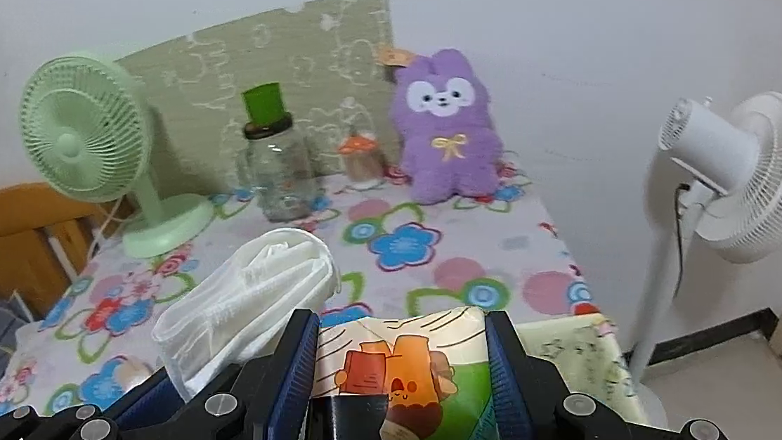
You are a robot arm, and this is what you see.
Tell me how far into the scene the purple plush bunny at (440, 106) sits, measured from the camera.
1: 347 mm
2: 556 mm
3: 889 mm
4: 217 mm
2: 556 mm
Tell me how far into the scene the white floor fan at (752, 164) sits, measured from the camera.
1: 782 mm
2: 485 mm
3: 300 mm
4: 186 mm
2: 485 mm
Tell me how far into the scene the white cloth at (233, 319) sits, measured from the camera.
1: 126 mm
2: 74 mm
1: 126 mm
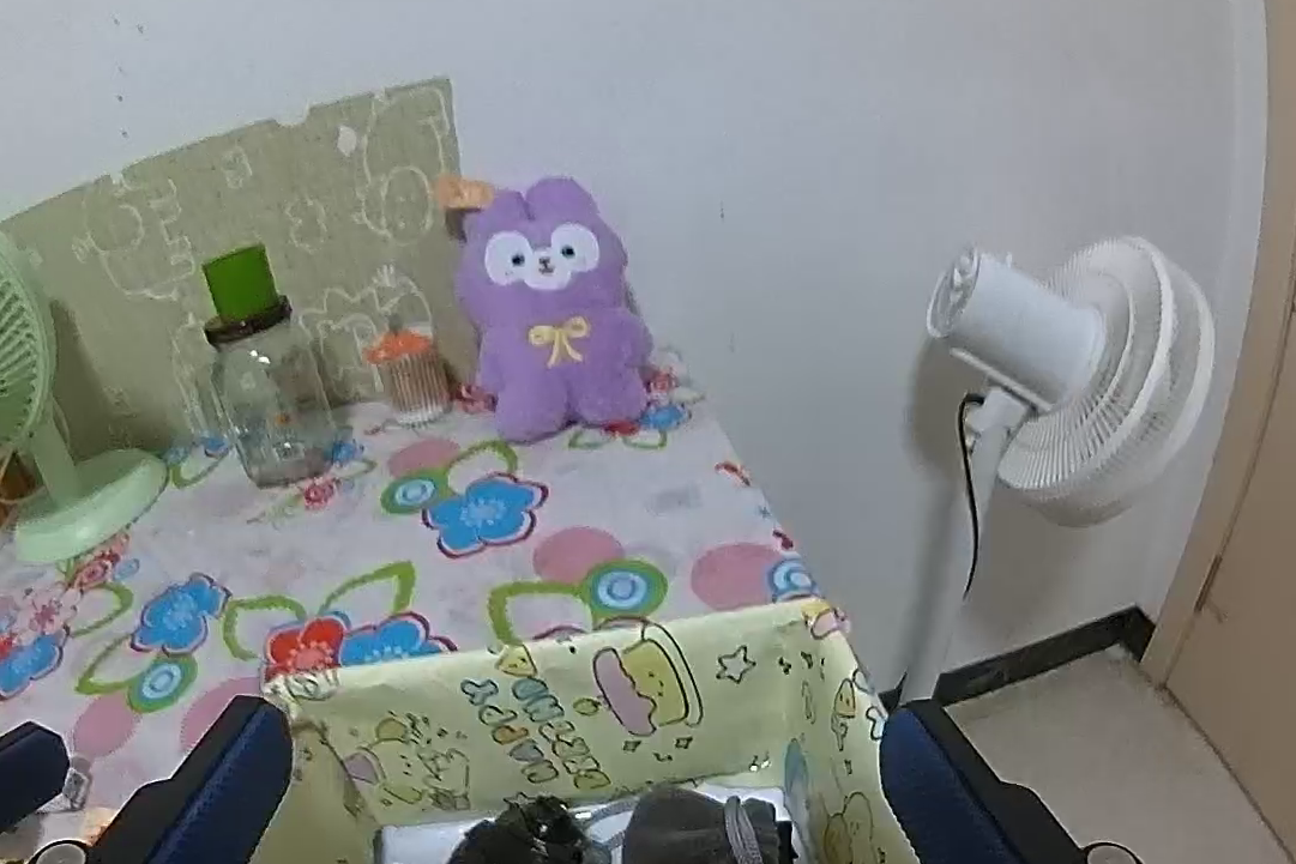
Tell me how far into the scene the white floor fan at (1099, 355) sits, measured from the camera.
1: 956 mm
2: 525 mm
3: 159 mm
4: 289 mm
2: 525 mm
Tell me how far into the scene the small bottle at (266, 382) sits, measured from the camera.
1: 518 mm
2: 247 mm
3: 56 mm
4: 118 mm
1: 518 mm
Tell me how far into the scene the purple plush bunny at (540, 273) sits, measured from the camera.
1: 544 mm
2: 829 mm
1: 544 mm
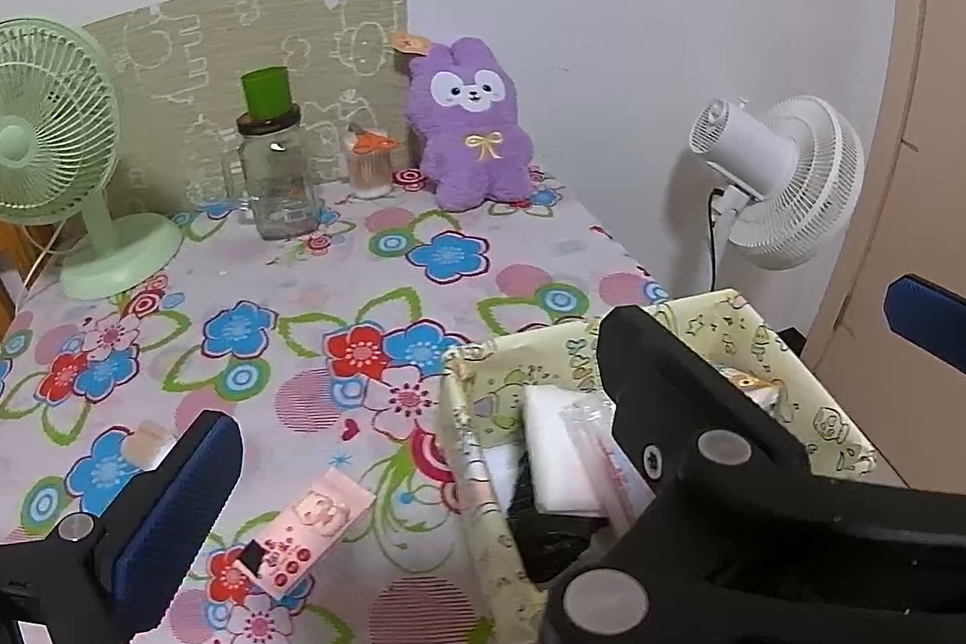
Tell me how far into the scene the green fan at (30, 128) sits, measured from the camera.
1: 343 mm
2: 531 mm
1: 343 mm
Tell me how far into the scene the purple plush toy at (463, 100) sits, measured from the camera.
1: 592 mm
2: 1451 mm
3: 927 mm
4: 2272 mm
1: 592 mm
